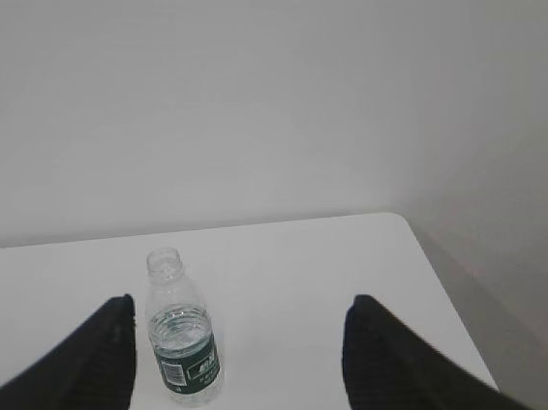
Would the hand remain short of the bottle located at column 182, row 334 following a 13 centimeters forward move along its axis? Yep
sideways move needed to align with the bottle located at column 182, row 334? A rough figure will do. About 2 inches to the left.
